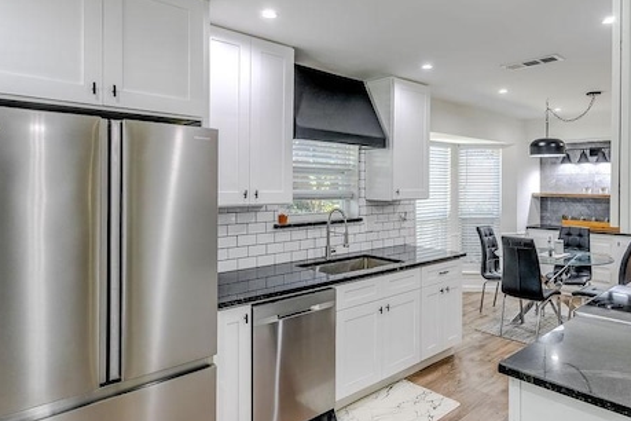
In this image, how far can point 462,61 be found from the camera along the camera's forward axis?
10.8 feet

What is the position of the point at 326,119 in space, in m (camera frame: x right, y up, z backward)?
(0.09, 0.74, -3.31)

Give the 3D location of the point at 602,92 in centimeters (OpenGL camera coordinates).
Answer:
(309, 126, -422)

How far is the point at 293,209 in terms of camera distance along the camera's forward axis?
3491 mm

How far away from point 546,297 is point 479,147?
9.19 ft

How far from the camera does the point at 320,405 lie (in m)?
2.73

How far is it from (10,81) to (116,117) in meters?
0.44

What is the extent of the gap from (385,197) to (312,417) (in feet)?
6.36

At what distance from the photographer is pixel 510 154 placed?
6.16 metres

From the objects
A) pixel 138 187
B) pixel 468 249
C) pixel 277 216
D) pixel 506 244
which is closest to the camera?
pixel 138 187

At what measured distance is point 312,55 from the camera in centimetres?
321

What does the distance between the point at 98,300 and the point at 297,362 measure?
1246mm

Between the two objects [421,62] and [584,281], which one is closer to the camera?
[421,62]

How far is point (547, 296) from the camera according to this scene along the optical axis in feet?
12.9

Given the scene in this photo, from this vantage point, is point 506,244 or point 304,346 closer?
point 304,346

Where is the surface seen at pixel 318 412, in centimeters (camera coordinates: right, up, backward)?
(3, -128, -272)

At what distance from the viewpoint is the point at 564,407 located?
128 centimetres

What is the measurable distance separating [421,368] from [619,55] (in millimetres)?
3158

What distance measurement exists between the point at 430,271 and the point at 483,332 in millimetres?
1504

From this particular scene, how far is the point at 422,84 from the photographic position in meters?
4.04

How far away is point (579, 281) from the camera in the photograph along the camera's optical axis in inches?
176

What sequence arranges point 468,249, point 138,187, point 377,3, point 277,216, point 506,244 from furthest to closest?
point 468,249 → point 506,244 → point 277,216 → point 377,3 → point 138,187
